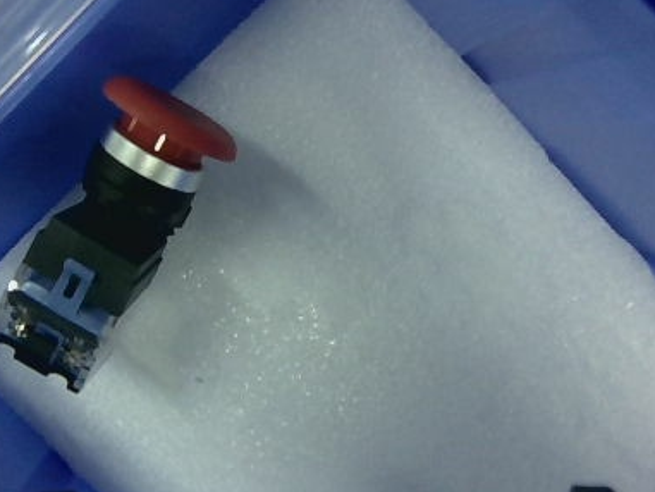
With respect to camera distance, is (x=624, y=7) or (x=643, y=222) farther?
(x=643, y=222)

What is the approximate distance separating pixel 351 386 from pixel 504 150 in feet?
0.272

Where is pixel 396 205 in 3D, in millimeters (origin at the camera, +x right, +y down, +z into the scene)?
(20, -12, 238)

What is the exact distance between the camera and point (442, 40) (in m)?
0.233

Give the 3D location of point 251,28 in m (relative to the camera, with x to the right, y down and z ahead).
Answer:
(-0.022, -0.064, 0.231)

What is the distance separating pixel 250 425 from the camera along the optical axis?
241mm

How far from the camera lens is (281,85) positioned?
0.233 meters

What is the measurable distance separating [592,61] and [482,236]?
88mm

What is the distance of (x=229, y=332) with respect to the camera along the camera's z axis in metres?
0.239

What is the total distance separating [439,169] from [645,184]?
62 mm

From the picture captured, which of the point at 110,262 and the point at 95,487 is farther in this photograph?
the point at 95,487

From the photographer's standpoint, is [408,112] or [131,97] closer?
[131,97]

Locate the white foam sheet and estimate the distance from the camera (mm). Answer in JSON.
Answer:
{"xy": [425, 325], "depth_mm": 241}

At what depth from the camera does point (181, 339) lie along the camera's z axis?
0.238 meters

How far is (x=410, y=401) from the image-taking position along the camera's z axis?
0.795 ft

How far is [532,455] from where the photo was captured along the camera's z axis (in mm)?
245

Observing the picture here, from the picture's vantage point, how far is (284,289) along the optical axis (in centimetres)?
23.8

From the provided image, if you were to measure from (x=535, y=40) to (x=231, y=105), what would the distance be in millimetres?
93
